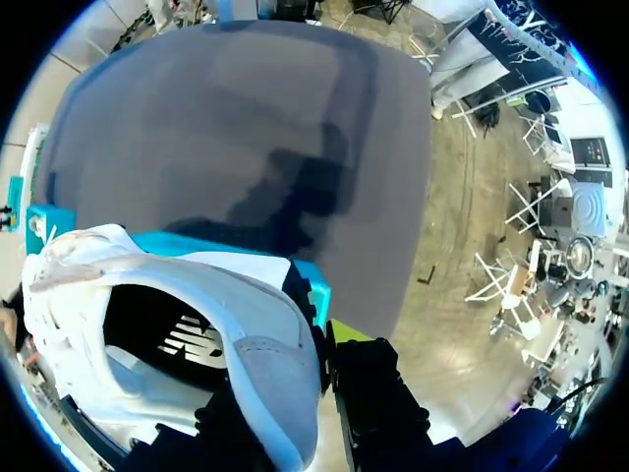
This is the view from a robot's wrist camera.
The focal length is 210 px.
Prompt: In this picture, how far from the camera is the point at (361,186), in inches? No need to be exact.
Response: 16 in.

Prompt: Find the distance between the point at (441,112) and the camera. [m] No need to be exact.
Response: 1.19 m.

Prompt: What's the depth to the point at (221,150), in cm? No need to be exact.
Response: 37 cm.

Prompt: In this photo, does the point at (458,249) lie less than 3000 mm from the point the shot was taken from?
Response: Yes.

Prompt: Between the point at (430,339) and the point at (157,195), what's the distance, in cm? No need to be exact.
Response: 200 cm.

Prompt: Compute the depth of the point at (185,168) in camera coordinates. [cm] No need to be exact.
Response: 36 cm.

